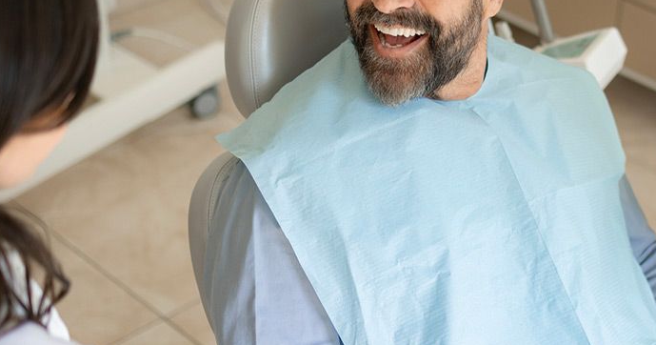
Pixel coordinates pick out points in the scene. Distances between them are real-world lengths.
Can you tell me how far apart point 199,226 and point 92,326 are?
42.8 inches

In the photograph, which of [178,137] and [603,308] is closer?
[603,308]

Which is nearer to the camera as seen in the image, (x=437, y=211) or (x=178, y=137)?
(x=437, y=211)

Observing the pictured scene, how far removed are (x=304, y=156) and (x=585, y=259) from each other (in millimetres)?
412

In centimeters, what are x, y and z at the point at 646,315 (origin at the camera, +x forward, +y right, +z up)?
(161, 43, -19)

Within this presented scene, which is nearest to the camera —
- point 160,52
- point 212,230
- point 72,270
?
point 212,230

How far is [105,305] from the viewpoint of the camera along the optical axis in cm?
256

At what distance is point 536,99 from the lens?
1.70 metres

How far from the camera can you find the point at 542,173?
162cm

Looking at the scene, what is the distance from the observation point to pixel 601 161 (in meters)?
1.69

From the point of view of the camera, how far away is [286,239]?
1.44 m

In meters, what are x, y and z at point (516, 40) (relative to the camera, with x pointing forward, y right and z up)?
(3.49, 0.55, 0.38)

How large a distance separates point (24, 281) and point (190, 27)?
8.33 ft

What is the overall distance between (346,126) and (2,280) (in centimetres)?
62

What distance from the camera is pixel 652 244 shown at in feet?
5.80

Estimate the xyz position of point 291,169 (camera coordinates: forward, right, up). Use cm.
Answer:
(146, -4, 0)

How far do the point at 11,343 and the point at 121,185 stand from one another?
1.96 meters

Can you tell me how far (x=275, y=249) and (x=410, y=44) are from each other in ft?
1.09

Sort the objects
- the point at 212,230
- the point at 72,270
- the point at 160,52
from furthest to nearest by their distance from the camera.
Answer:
1. the point at 160,52
2. the point at 72,270
3. the point at 212,230

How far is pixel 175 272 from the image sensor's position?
8.71 feet

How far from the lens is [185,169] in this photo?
297cm

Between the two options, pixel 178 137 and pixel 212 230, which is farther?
pixel 178 137

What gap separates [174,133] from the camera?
3118 mm
